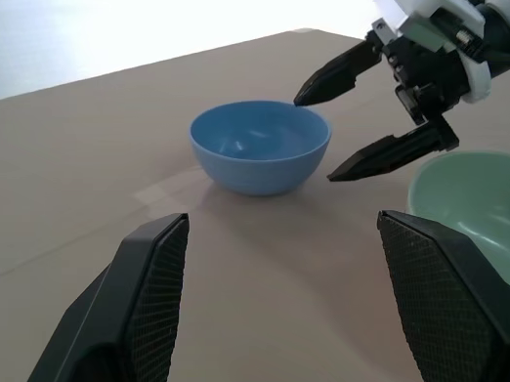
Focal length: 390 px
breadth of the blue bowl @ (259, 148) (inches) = 4.5
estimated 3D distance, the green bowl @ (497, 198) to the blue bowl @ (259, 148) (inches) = 8.5
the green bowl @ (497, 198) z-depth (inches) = 11.2
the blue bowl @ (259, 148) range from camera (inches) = 15.8
